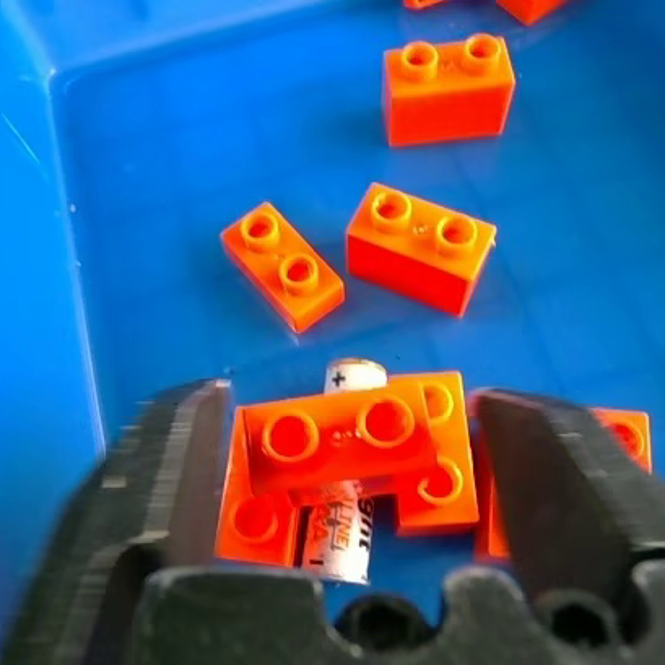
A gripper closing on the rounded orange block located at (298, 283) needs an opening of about 1.6 centimeters.
